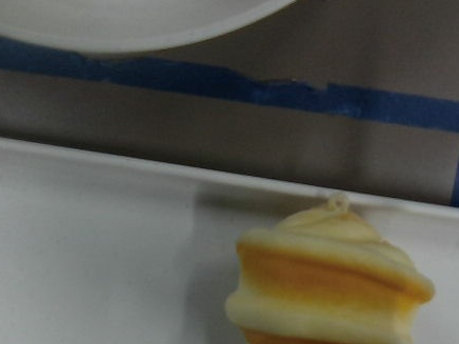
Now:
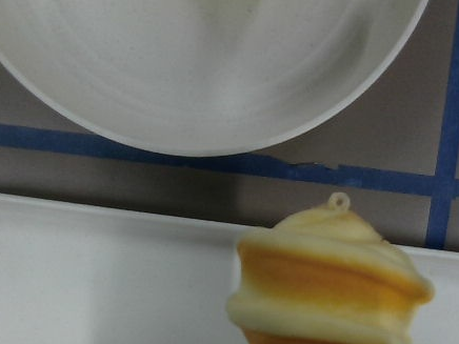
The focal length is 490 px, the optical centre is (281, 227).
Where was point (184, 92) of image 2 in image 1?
out of view
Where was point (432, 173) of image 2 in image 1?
out of view
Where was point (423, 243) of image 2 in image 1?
[449, 200]
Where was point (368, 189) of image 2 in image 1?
[371, 121]
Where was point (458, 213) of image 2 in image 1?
out of view
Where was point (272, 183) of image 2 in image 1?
[231, 109]
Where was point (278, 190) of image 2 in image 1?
[240, 120]
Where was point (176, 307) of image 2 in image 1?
[99, 281]
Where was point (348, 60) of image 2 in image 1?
out of view
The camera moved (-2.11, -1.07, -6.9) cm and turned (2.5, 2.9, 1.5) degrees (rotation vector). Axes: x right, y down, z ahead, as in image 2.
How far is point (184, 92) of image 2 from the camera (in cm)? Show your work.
In image 1: out of view, so can't triangulate
Depth ≈ 21.6 cm
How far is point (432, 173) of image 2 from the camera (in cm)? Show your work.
In image 1: out of view, so can't triangulate
Depth ≈ 23.2 cm
